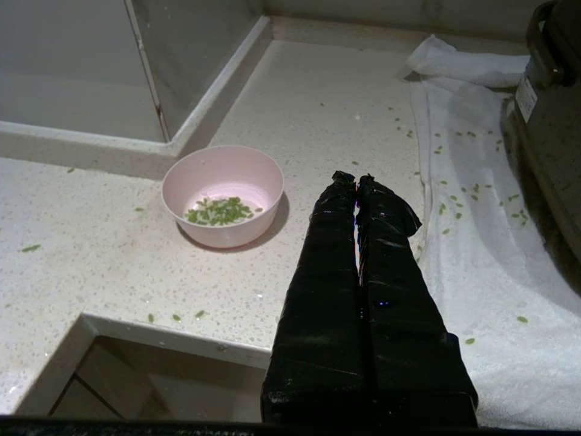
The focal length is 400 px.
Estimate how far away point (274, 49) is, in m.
0.703
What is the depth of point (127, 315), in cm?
34.3
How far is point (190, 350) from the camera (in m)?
0.354
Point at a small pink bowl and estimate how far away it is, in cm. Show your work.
Position in the image: (223, 171)
Endpoints: (162, 196), (281, 196)
Apparent size = 281 − 162 = 119 px
Physical size ≈ 11.8 cm
Distance from the camera = focal length × physical size / apparent size = 400 × 11.8 / 119 = 39.7 cm
